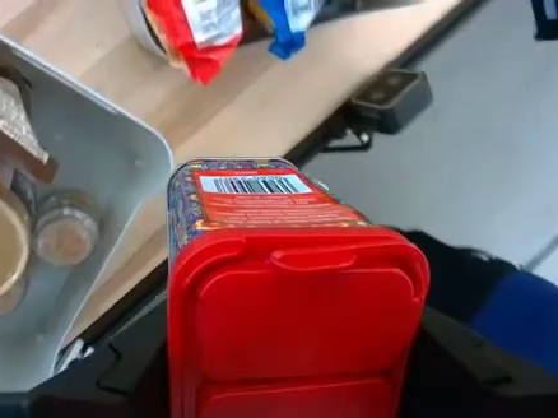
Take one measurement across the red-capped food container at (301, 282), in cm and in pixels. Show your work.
Real size ≈ 4.5 cm
Opposite edges: (168, 309), (422, 309)
Apparent size = 422 − 168 = 254 px
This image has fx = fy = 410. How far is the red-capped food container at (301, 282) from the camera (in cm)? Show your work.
Distance = focal length × real size / apparent size = 410 × 4.5 / 254 = 7.3 cm
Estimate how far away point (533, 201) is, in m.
1.458
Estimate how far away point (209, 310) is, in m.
0.067
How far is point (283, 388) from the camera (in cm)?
7.4
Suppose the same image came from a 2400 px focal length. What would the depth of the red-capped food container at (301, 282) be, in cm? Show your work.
Distance = focal length × real size / apparent size = 2400 × 4.5 / 254 = 42.5 cm
